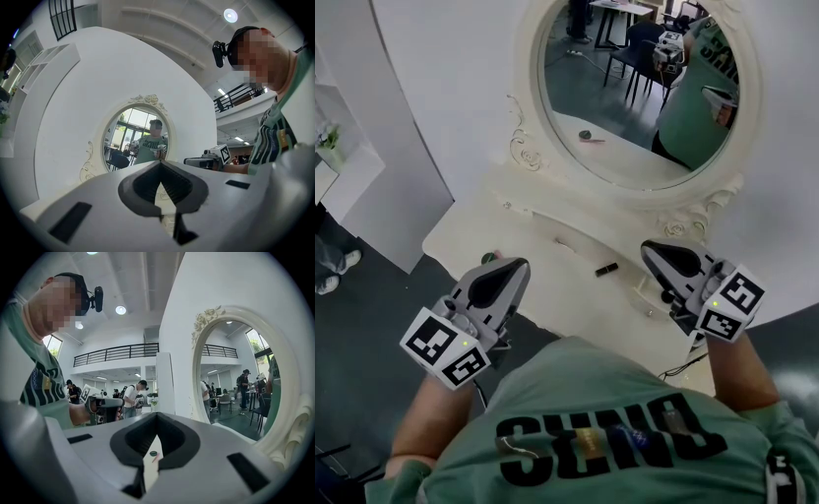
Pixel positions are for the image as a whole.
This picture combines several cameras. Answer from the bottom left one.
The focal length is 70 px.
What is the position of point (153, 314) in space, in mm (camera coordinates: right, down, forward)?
(-232, -3464, 3366)

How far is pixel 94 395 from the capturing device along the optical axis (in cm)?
23.0

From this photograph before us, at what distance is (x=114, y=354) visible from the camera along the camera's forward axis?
3.563 m

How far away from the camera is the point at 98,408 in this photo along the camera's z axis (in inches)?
8.62

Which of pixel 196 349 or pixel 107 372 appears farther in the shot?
pixel 107 372

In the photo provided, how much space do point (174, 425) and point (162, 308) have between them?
4.986 metres

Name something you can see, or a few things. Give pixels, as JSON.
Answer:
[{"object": "thin pink stick", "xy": [155, 459]}, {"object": "mirror", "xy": [241, 389]}]

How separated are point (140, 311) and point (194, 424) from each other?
194.06 inches

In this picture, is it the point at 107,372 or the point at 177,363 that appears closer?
the point at 177,363

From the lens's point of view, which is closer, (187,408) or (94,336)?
(187,408)

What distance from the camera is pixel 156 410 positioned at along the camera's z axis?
1.511m

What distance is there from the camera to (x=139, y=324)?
11.716ft

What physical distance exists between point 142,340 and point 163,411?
3611 millimetres

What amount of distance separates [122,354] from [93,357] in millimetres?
1982

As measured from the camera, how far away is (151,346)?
3597 mm

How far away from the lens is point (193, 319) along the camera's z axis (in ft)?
1.217

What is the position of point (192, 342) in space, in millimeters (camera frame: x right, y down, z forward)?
(222, -221, 420)

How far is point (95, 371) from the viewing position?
350.2 centimetres
